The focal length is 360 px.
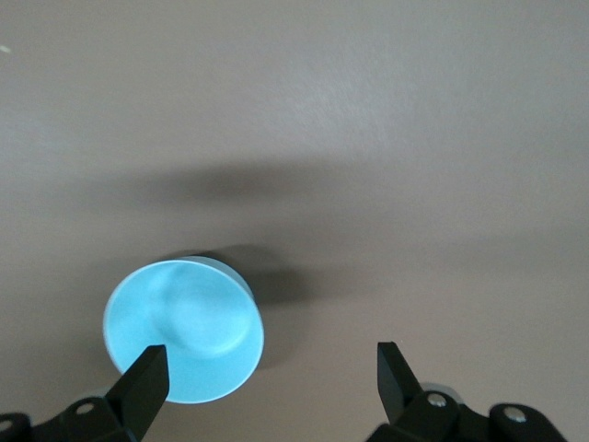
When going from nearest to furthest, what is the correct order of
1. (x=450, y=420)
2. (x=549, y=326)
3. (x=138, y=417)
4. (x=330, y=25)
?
(x=450, y=420) → (x=138, y=417) → (x=330, y=25) → (x=549, y=326)

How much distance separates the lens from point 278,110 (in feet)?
0.90

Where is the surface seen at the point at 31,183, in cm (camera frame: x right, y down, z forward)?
(-21.8, -3.2, 28.9)

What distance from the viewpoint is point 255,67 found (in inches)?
10.57

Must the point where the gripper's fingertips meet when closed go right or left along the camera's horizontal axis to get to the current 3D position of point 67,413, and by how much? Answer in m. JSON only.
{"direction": "left", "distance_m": 0.055}

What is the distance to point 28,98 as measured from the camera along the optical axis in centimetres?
27.5

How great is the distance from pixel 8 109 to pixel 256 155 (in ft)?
0.65

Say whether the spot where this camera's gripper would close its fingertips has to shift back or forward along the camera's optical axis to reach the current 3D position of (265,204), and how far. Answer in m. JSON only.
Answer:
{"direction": "forward", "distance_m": 0.128}

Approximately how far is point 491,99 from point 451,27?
0.06m

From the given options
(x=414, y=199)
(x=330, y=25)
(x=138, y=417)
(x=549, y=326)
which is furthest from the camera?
(x=549, y=326)

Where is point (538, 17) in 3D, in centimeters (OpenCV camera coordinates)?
(17.8, -15.0, 26.0)

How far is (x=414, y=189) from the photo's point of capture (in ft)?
0.95

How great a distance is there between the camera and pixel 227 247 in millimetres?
301

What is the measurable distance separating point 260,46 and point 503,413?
0.26m

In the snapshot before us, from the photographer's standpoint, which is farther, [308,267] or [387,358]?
[308,267]

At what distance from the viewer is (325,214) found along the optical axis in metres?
0.29

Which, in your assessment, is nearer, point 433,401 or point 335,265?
point 433,401

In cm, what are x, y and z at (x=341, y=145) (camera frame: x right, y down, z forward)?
(3.6, -6.0, 28.1)

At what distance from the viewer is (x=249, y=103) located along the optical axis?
27.4 cm

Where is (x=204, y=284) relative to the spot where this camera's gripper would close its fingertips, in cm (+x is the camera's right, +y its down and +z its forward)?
(-6.9, -0.7, 14.3)

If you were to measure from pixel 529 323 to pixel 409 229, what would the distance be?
0.14m

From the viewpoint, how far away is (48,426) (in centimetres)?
10.4

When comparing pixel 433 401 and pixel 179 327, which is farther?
pixel 179 327

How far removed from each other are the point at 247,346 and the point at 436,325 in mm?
168

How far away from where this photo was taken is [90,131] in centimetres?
28.0

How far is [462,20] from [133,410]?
1.020 ft

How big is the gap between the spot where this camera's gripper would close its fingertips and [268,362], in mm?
176
